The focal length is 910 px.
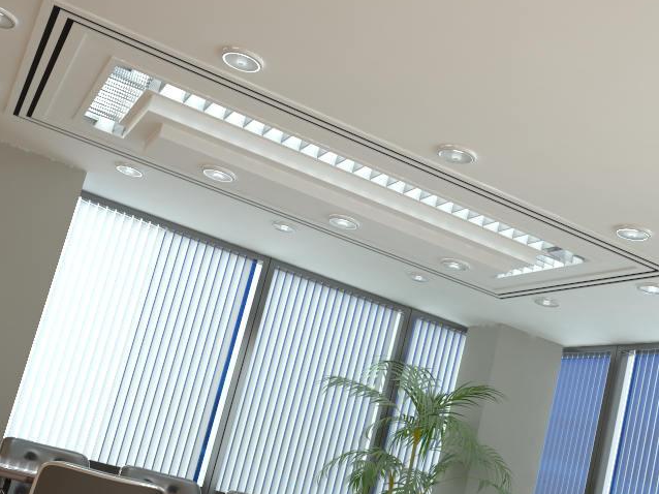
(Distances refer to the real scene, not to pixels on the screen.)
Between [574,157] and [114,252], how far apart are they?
15.5 ft

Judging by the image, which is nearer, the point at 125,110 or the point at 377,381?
the point at 125,110

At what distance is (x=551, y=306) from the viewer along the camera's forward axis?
25.7 ft

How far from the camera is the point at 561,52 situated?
12.9 feet

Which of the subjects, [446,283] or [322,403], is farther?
[322,403]

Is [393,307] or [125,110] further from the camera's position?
[393,307]

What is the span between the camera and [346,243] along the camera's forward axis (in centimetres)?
765

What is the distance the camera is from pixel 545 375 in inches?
361

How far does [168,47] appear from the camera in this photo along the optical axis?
4855 mm

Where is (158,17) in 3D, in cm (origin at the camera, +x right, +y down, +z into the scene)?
(-84, -112, 456)

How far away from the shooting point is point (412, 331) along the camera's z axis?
953 cm

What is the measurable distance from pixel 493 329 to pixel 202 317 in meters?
2.90

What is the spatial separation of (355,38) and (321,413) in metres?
5.39

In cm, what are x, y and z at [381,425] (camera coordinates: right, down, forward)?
(53, 179, 906)

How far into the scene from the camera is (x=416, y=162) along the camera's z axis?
5.50 meters

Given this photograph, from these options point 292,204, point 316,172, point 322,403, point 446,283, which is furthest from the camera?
point 322,403

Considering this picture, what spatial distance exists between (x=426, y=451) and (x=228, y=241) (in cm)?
284

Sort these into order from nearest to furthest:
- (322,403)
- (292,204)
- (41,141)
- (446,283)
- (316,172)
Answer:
(316,172) → (292,204) → (41,141) → (446,283) → (322,403)

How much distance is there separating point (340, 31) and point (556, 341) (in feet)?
19.0

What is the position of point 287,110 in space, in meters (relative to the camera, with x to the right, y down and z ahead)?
(-0.24, -0.77, 5.22)

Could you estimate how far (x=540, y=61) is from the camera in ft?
13.3

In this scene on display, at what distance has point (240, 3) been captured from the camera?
4225 millimetres

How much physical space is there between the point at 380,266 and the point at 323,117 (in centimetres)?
307
